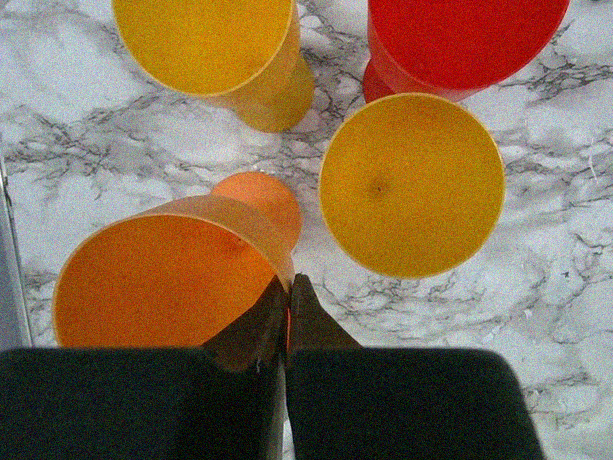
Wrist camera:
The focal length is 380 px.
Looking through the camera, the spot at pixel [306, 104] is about 32.5 cm away.
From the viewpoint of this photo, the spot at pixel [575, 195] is 31.9 cm away.
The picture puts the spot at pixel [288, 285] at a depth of 12.9 cm.
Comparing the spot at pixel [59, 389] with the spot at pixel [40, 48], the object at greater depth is the spot at pixel [40, 48].
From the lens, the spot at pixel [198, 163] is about 34.2 cm away.
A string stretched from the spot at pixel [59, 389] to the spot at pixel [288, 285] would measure 9.9 cm.
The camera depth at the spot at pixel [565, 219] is 32.2 cm.
